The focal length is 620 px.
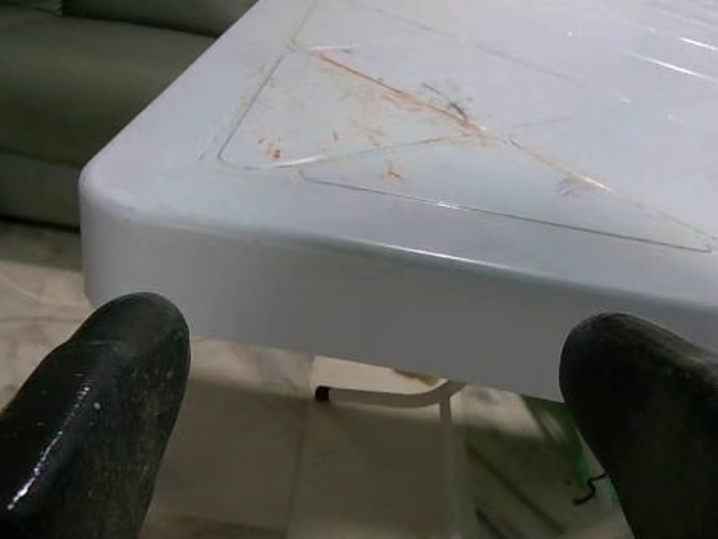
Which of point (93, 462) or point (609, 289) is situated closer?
point (93, 462)

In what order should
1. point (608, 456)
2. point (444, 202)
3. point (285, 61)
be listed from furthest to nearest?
point (285, 61)
point (444, 202)
point (608, 456)

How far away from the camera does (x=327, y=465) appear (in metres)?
1.008

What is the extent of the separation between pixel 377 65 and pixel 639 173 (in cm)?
13.7

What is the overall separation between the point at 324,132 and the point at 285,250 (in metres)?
0.074

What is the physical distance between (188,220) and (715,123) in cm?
28.3

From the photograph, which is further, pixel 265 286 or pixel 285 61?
pixel 285 61

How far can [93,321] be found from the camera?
0.085 m

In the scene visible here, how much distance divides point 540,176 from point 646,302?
7.3cm

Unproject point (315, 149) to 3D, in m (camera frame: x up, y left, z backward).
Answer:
(0.044, 0.015, -0.226)

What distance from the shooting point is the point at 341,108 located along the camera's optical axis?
262 mm

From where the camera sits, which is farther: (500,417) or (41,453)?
(500,417)

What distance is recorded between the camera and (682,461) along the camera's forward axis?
2.92 inches

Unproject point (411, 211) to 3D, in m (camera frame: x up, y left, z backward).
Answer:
(0.019, -0.017, -0.201)

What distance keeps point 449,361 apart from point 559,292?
4.0 centimetres

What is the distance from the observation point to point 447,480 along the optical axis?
982 mm

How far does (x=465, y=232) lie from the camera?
19.7 centimetres

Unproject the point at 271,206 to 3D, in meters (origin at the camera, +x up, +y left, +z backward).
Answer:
(0.019, 0.026, -0.190)

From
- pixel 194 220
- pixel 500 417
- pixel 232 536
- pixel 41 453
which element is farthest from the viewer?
pixel 500 417

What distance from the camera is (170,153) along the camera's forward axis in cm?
20.5

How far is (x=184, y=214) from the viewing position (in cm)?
18.1

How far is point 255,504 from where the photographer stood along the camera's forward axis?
3.045 ft

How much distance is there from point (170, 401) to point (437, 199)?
13.8 cm
